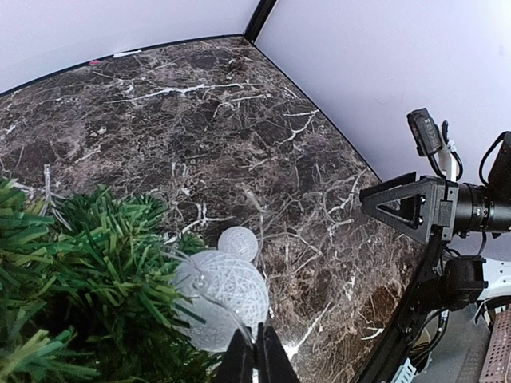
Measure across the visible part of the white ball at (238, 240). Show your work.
Physical size ≈ 5.1 cm
Edges: (221, 234), (257, 248)
Size in the image = √((257 - 221)² + (248 - 234)²) = 39 px
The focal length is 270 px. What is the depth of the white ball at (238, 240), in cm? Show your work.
Depth = focal length × physical size / size in the image = 270 × 5.1 / 39 = 35.3 cm
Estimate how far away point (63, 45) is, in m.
0.37
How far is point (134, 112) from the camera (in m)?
0.41
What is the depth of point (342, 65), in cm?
58.4
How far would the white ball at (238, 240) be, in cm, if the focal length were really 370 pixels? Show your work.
Depth = focal length × physical size / size in the image = 370 × 5.1 / 39 = 48.4 cm
